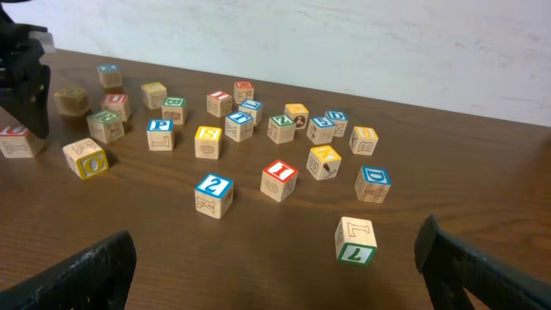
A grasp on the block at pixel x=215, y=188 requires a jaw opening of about 4 cm.
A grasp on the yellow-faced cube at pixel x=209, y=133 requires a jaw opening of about 3 cm.
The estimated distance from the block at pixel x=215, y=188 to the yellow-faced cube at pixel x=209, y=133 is 10 cm.
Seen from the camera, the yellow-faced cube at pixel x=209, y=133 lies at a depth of 35 cm.
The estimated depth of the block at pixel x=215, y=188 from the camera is 28 cm.
